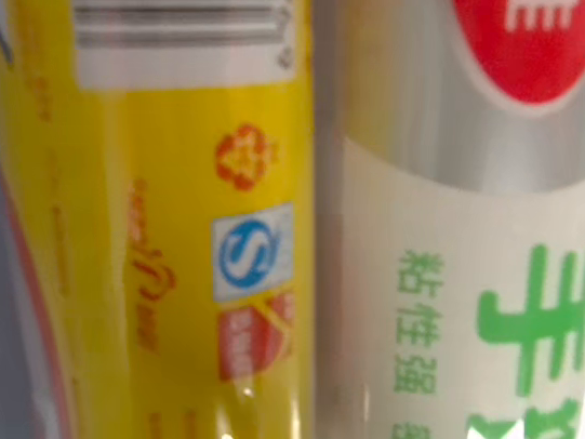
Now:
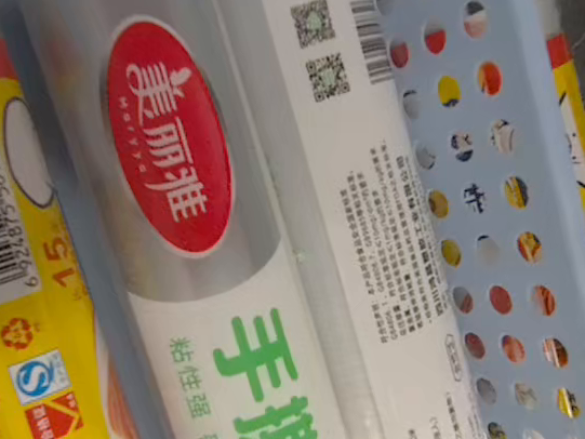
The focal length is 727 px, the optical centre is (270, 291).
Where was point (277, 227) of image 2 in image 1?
out of view
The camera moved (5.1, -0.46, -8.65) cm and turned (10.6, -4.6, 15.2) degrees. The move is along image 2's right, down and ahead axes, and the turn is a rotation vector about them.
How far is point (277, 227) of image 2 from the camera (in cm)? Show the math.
In image 1: out of view, so can't triangulate
Depth: about 19.0 cm
